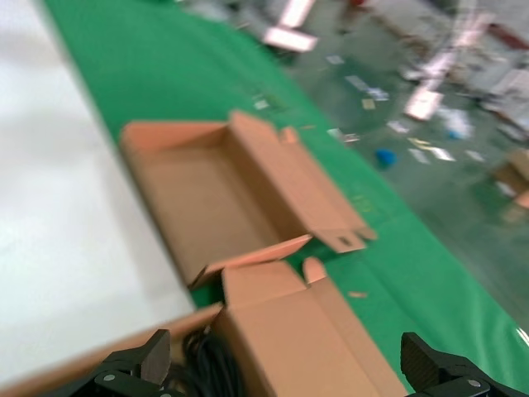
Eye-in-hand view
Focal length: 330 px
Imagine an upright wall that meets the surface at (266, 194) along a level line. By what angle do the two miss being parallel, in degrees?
4

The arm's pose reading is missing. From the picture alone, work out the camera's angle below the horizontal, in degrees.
38

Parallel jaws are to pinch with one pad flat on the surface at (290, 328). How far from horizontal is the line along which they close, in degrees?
68

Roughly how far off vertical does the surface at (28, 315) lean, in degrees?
89

